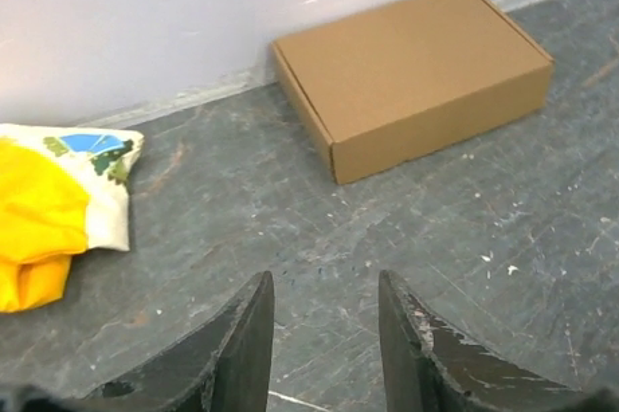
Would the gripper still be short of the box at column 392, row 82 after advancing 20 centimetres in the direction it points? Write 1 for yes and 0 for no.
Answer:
1
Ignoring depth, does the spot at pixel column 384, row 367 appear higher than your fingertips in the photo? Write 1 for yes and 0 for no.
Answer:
0
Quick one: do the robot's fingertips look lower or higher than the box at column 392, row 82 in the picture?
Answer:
lower
